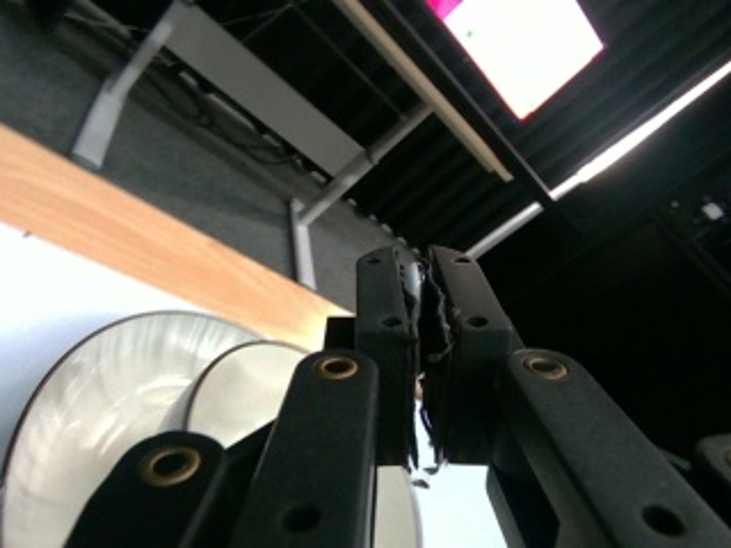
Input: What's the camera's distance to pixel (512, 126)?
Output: About 224.8 centimetres
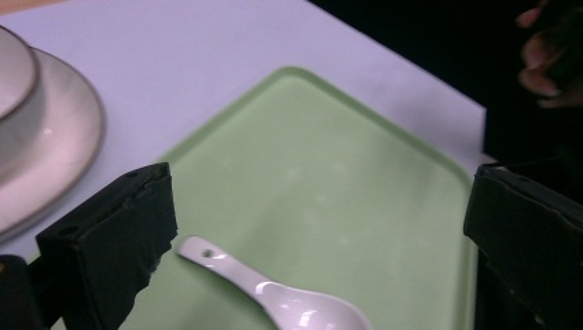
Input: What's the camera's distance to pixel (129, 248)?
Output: About 6.9 centimetres
